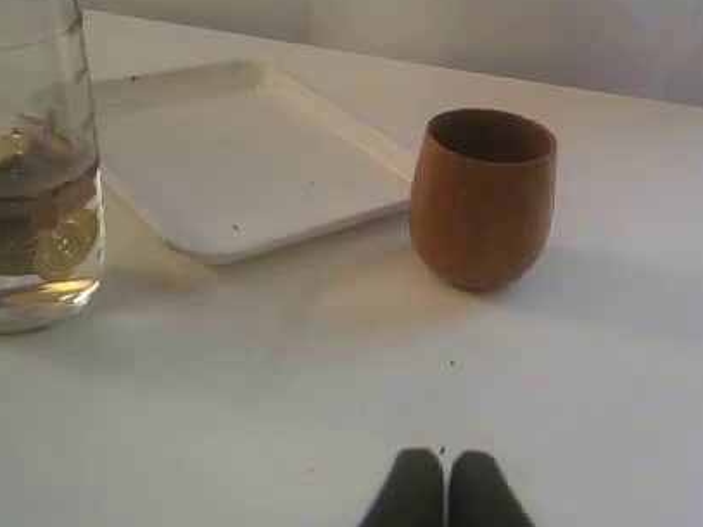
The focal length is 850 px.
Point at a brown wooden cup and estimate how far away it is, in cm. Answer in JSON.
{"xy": [482, 187], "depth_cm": 39.8}
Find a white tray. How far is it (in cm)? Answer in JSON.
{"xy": [234, 158], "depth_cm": 53.8}
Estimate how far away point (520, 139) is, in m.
0.443
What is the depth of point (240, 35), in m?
0.730
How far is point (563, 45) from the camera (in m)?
0.707
